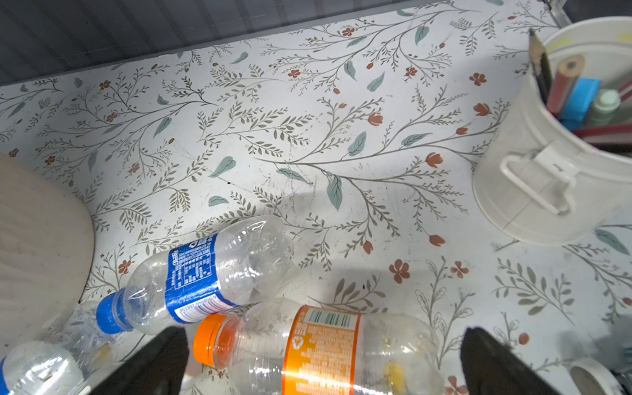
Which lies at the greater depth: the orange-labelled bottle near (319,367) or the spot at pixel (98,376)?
spot at pixel (98,376)
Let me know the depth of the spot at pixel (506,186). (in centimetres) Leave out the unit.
18.8
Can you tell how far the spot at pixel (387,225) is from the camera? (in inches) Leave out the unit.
9.8
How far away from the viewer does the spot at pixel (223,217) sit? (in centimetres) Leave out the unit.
28.8
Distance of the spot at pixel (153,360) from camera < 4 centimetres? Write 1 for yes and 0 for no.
0
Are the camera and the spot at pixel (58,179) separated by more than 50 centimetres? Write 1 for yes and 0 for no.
0
